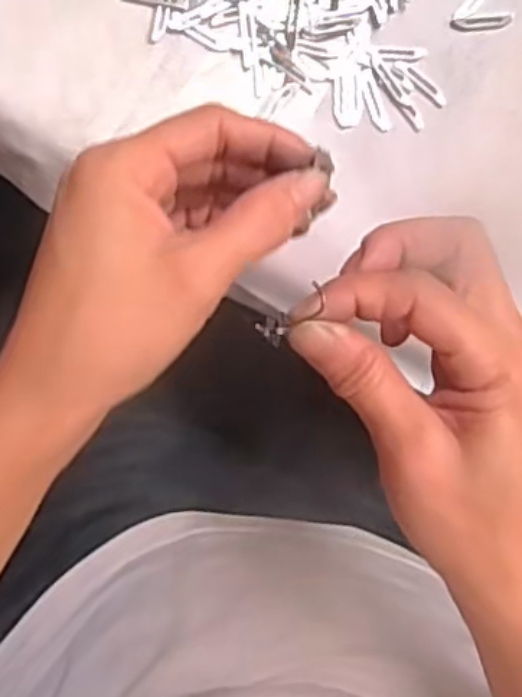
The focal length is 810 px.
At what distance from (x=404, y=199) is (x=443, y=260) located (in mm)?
162

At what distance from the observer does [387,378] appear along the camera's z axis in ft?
0.856

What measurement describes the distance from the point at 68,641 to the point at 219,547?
0.290 ft

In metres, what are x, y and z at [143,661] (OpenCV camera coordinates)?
(-0.054, 0.141, 0.396)

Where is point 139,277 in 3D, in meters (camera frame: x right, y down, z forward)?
(-0.036, -0.022, 0.237)

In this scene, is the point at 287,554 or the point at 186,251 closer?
the point at 186,251

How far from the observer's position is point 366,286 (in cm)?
25.6

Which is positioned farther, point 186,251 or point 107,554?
point 107,554

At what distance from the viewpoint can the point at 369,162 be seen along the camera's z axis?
418 millimetres

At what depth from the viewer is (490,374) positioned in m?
0.250

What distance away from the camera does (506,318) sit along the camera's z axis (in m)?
0.269

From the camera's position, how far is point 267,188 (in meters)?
0.255

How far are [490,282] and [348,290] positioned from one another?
0.051 meters

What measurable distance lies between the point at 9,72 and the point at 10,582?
0.917 feet

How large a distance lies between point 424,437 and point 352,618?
17.6 centimetres

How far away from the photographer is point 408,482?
25.7 centimetres

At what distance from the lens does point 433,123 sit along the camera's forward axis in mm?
421

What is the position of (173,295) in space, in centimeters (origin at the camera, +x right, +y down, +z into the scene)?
(-2.6, -1.7, 24.0)

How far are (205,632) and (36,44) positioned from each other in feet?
0.971

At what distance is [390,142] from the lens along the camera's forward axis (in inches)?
16.44
